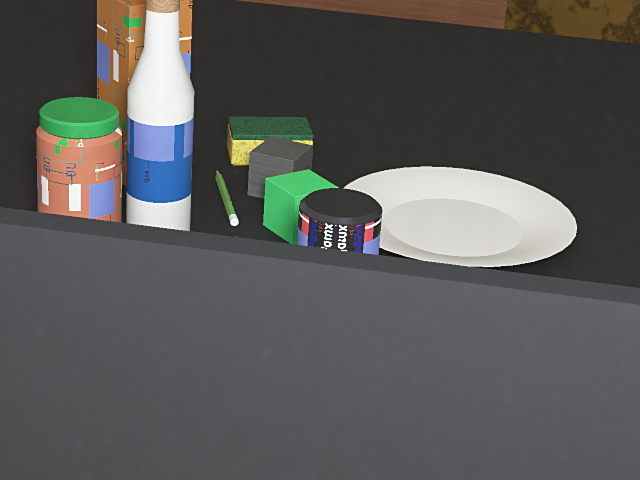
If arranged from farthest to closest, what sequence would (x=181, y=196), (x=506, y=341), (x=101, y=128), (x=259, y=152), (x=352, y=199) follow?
(x=259, y=152) > (x=181, y=196) > (x=101, y=128) > (x=352, y=199) > (x=506, y=341)

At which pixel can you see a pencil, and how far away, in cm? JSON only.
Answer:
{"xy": [226, 199], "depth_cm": 142.0}

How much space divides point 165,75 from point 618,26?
2471 millimetres

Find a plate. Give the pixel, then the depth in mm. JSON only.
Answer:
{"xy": [466, 216], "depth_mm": 1430}

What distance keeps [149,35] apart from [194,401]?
0.538m

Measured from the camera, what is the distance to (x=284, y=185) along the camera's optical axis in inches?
53.28

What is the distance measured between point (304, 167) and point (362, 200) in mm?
303

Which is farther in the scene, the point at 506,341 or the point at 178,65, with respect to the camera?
the point at 178,65

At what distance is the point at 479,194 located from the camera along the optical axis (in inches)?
57.93

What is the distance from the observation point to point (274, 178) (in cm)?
136.7

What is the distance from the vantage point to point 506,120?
1.700 meters

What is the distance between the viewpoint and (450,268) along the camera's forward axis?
773mm

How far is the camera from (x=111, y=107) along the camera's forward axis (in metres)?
1.268

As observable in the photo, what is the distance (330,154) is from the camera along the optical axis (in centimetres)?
156.6

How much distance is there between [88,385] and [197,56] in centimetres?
106.6

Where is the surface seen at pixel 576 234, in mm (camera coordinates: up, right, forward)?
(5, 251, 1418)

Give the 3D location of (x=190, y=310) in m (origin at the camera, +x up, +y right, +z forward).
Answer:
(-0.038, -0.071, 0.792)

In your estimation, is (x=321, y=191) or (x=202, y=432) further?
(x=321, y=191)

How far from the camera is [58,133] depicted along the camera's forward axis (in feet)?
4.046
